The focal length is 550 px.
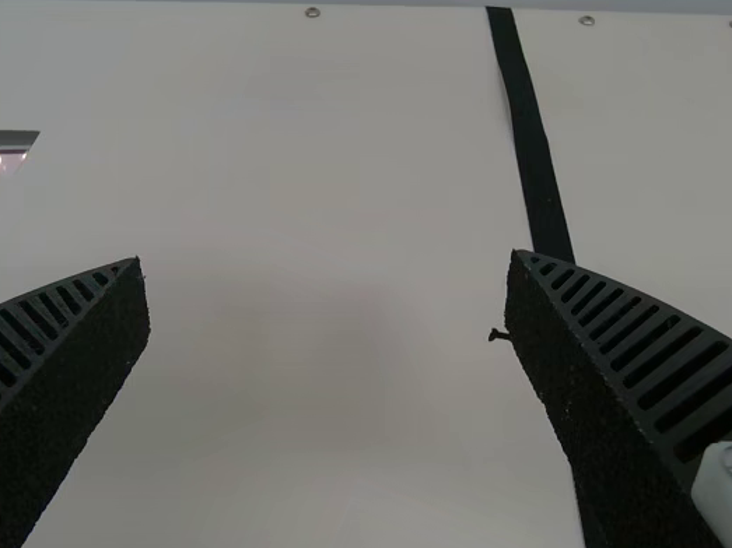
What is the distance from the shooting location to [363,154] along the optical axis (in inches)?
16.06

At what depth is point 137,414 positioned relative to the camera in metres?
0.286

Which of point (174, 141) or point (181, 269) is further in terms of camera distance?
point (174, 141)

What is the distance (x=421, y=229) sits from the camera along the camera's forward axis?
14.33 inches

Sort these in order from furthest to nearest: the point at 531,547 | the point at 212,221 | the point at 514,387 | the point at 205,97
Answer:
the point at 205,97, the point at 212,221, the point at 514,387, the point at 531,547

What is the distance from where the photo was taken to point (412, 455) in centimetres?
27.5

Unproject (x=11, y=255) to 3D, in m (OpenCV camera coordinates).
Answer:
(-0.228, -0.012, 0.348)

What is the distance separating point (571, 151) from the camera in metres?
0.412

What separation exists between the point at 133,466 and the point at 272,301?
115 millimetres

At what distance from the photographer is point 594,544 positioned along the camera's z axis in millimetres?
250

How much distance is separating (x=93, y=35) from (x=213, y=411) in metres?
0.404

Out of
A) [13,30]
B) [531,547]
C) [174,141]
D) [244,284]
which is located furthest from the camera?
[13,30]

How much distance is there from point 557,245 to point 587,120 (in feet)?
0.454

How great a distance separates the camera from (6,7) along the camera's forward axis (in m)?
0.534

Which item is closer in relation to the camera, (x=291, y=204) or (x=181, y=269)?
(x=181, y=269)

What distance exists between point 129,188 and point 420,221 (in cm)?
20.5

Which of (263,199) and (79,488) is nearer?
(79,488)

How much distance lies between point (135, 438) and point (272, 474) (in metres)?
0.074

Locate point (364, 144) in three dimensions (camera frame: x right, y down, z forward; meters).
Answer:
(-0.001, -0.097, 0.415)

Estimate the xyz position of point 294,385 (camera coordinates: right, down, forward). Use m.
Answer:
(-0.039, 0.060, 0.296)

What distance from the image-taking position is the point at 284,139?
16.41 inches

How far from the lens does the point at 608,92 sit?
45.8 cm

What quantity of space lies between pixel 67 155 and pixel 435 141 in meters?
0.276
